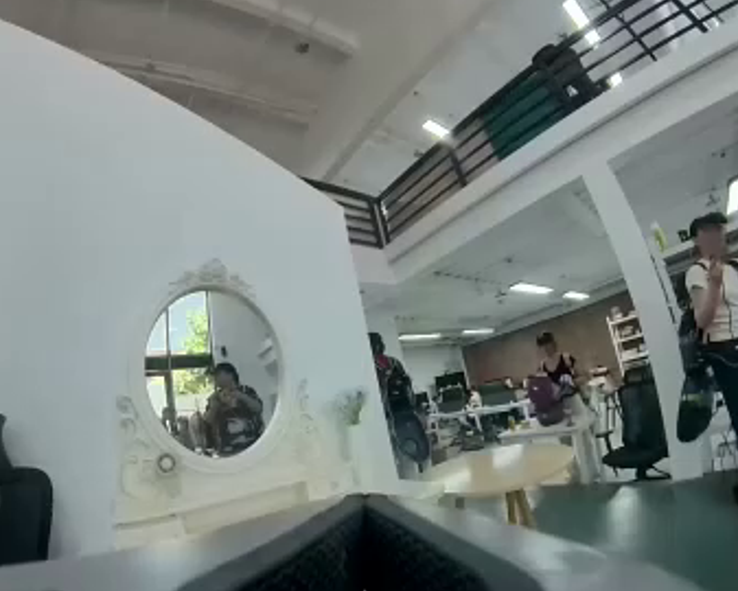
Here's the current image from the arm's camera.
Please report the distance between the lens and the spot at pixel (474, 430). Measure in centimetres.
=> I'd estimate 597 cm.
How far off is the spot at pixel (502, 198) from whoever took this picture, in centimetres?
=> About 292 cm from the camera.
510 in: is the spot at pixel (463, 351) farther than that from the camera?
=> No
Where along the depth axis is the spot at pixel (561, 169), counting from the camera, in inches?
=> I'd estimate 97 in.
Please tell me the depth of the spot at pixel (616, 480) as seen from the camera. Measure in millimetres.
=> Estimated at 2265 mm.
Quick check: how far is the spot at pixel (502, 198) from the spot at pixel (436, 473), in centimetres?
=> They're about 258 cm apart.
